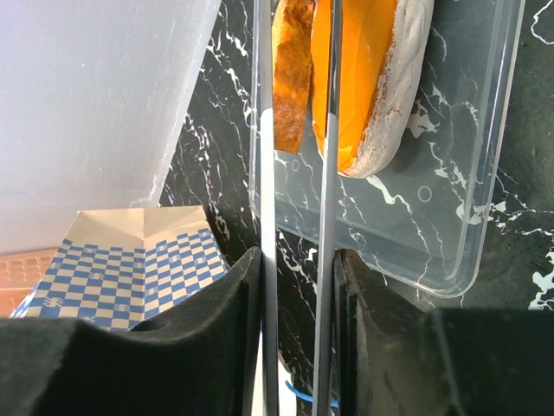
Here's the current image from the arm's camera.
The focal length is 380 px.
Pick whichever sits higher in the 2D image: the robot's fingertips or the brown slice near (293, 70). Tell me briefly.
In the 2D image, the brown slice near (293, 70) appears higher than the robot's fingertips.
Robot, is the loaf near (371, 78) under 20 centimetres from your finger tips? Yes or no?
Yes
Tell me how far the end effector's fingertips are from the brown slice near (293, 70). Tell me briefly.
My estimate: 14.7 centimetres.
